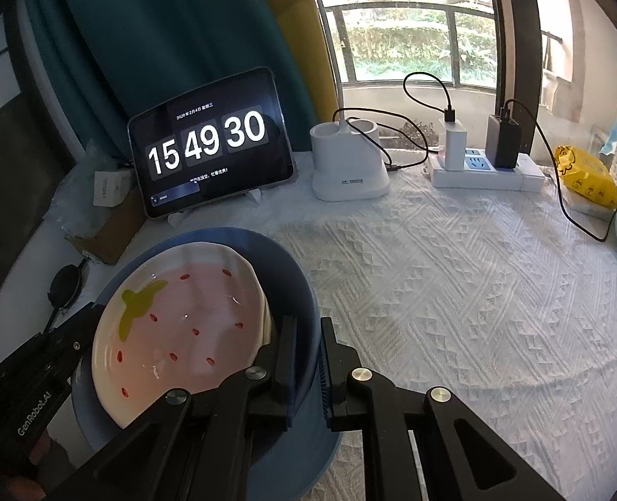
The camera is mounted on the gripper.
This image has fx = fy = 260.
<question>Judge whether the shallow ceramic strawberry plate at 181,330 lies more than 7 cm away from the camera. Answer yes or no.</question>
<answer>Yes.</answer>
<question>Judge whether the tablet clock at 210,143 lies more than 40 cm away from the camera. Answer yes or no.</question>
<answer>No.</answer>
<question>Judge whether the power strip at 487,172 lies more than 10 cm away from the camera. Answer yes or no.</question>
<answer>Yes.</answer>
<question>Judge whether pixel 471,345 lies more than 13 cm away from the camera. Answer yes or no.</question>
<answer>Yes.</answer>
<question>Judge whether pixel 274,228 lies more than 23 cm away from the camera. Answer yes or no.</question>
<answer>Yes.</answer>
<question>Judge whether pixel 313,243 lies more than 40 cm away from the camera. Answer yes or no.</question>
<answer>No.</answer>
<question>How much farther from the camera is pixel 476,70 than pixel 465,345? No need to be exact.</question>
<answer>102 cm.</answer>
